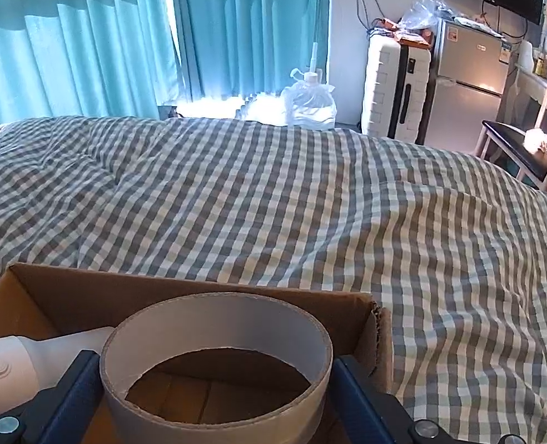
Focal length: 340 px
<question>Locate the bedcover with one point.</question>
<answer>(329, 203)</answer>
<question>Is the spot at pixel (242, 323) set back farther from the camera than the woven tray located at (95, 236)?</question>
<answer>not found</answer>
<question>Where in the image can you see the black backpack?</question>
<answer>not in view</answer>
